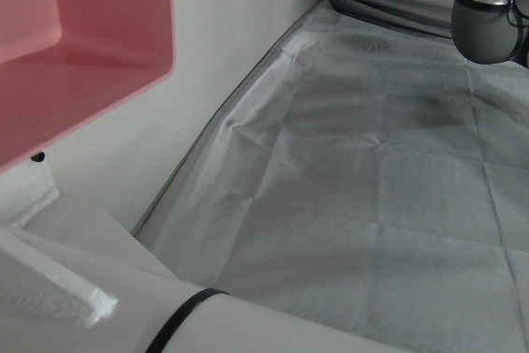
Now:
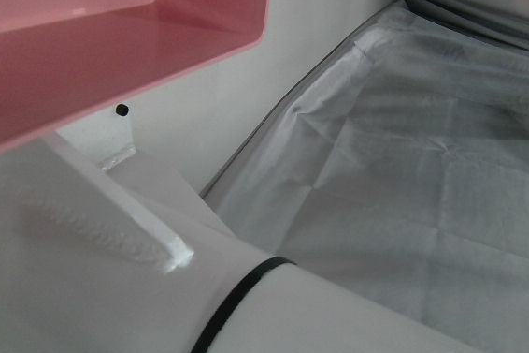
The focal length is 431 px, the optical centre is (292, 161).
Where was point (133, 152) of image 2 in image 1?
[56, 195]
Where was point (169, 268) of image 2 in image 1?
[92, 321]
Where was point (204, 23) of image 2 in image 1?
[112, 60]
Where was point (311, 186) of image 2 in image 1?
[253, 197]
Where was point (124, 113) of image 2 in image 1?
[41, 159]
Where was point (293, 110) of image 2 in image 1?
[227, 123]
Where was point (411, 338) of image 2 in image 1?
[335, 350]
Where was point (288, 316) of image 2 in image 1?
[215, 350]
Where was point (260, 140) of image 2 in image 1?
[196, 159]
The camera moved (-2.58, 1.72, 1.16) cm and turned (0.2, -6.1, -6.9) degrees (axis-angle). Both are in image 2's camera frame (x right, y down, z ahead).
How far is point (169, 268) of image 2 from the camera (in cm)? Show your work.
Match in image 1: (92, 321)
Lens distortion: small
Corrected for the turn = (92, 321) rotated by (-0.2, 6.1, 6.9) degrees = (128, 294)
Shift in x = 128 − 169 = -41 px
Pixels from centre = 128 − 292 = -164 px
Depth = (focal length × move right − pixels from centre × move ahead) / shift = (431 × (-2.58) − (-164) × 1.16) / (-41) = (-1111.98 − (-190.24)) / (-41) = -921.74 / (-41) = 22.5 cm
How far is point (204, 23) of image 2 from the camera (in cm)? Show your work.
Match in image 1: (112, 60)
Lens distortion: small
Corrected for the turn = (112, 60) rotated by (-0.2, 6.1, 6.9) degrees = (176, 48)
Shift in x = 176 − 204 = -28 px
Pixels from centre = 176 − 292 = -116 px
Depth = (focal length × move right − pixels from centre × move ahead) / shift = (431 × (-2.58) − (-116) × 1.16) / (-28) = (-1111.98 − (-134.56)) / (-28) = -977.42 / (-28) = 34.9 cm
